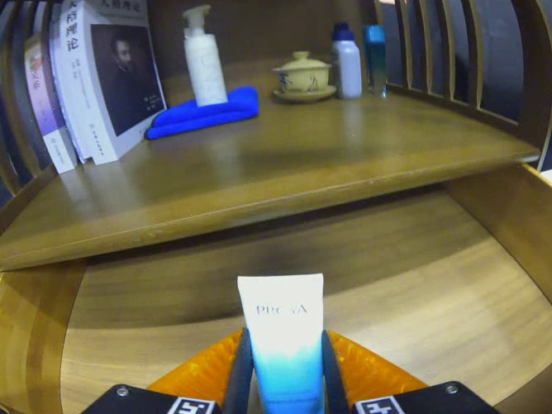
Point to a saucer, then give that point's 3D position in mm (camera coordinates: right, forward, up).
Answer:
[304,96], at (34, 311, 159)

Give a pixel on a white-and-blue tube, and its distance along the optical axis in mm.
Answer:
[284, 350], 117 mm

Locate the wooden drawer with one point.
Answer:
(517, 235)

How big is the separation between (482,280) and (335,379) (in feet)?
0.630

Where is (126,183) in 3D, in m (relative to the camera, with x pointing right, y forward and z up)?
(-0.116, 0.187, 0.022)

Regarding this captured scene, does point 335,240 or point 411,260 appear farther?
point 335,240

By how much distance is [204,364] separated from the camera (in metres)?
0.096

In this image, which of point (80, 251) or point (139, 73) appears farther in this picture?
point (139, 73)

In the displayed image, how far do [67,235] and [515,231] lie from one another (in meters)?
0.379

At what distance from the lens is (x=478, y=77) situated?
20.6cm

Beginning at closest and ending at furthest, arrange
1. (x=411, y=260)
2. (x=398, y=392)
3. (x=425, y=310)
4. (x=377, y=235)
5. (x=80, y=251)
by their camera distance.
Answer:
(x=398, y=392) < (x=80, y=251) < (x=425, y=310) < (x=411, y=260) < (x=377, y=235)

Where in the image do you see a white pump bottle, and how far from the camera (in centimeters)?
(203,61), 28.0 centimeters

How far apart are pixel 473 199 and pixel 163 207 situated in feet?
1.025

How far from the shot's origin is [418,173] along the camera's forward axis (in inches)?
5.68

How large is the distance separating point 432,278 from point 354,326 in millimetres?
87

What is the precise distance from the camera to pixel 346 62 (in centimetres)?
29.7

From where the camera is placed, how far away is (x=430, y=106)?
0.287 meters

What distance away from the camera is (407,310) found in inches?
7.17

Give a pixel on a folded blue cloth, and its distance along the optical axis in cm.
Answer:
(203, 115), 28.3 cm

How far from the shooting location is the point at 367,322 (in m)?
0.181

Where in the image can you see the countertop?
(261,168)

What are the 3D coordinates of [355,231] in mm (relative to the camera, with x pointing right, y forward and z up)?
(82, 271, -29)

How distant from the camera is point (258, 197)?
141 mm
